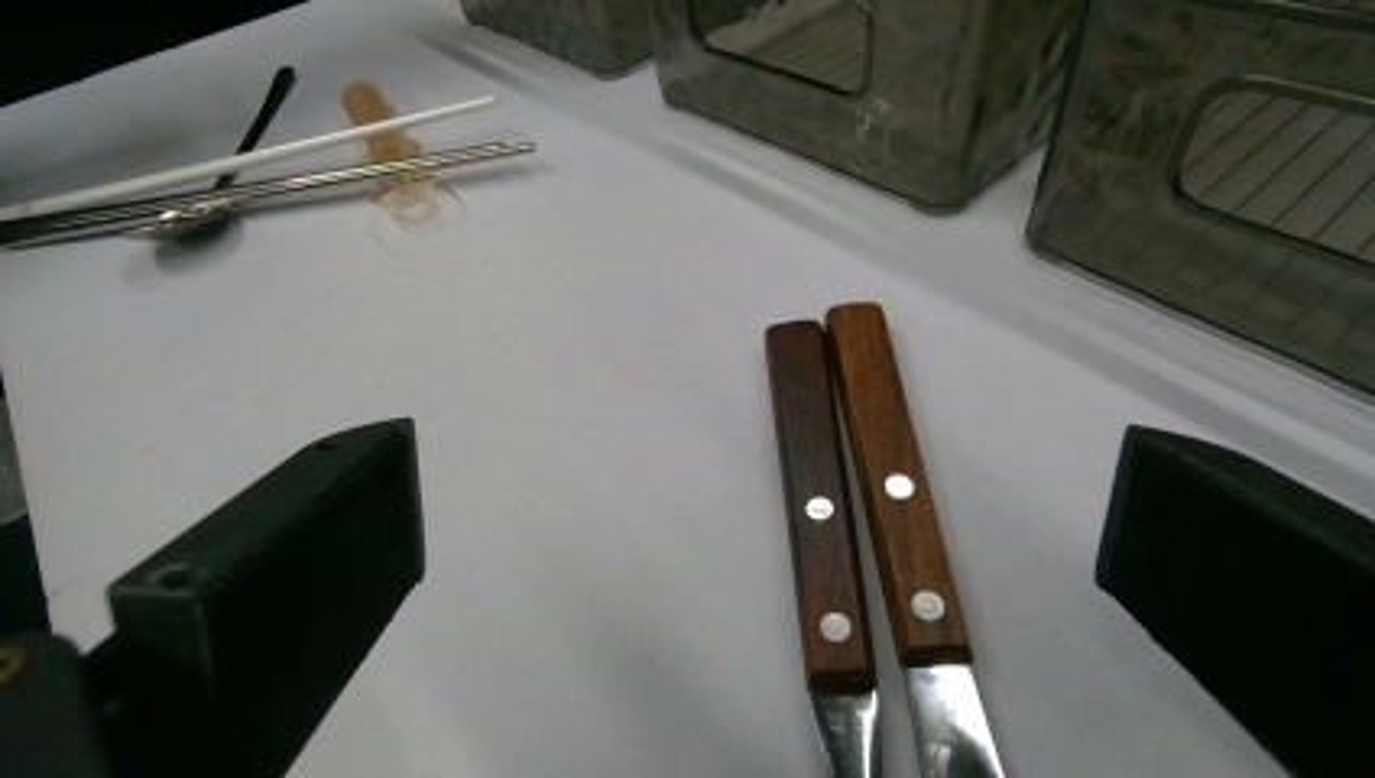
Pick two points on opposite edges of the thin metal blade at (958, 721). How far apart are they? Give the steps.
Actual span ≈ 1.2 cm
Edges: (917, 729), (984, 717)
Span in the image = √((984 − 917)² + (729 − 717)²) = 68 px
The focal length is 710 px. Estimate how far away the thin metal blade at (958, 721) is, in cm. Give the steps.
Distance from the camera = focal length × actual span / span in the image = 710 × 1.2 / 68 = 12.5 cm
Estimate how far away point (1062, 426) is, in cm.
16.7
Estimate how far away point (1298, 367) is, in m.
0.168
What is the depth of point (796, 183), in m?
0.251
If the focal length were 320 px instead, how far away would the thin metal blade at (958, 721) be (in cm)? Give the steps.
Distance from the camera = focal length × actual span / span in the image = 320 × 1.2 / 68 = 5.6 cm
